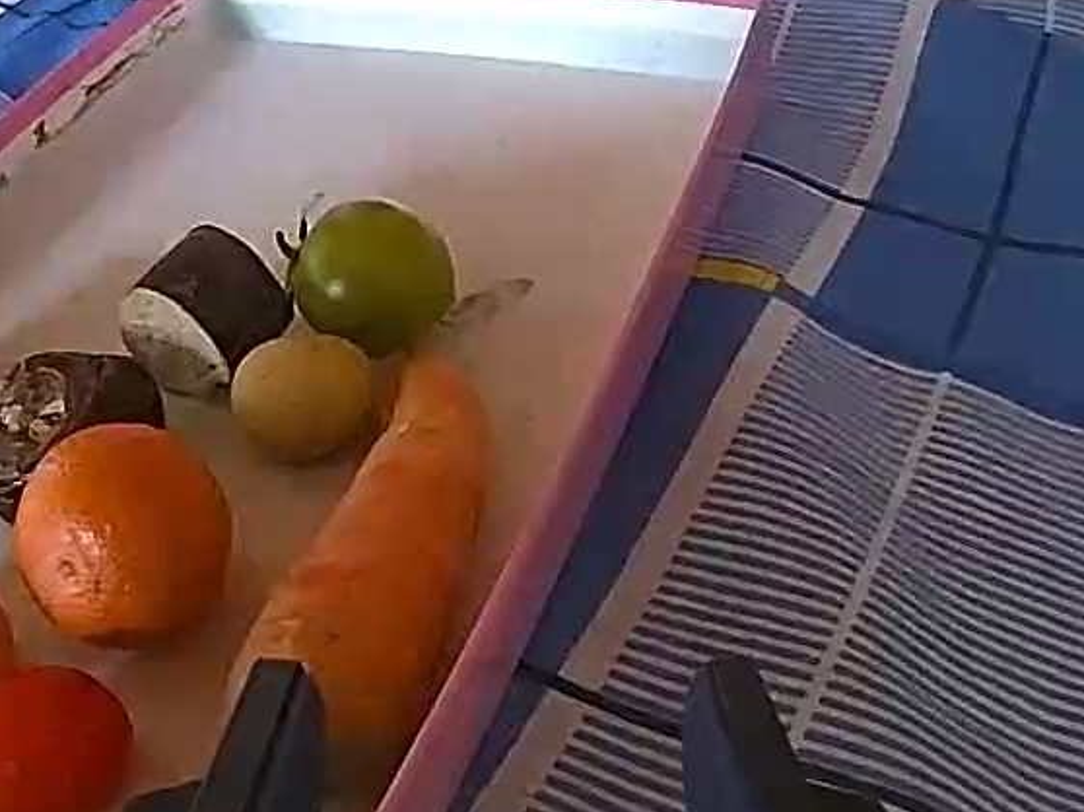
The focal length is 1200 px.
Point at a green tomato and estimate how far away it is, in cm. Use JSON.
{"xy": [370, 272], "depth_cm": 24.3}
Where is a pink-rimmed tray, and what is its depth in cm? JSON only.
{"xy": [564, 125], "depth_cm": 31.6}
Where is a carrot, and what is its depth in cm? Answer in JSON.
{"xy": [370, 607], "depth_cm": 17.7}
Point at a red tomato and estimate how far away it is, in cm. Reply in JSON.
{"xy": [35, 756], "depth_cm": 17.3}
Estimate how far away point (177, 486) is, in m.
0.198
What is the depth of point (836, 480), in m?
0.225
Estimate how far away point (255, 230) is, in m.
0.300
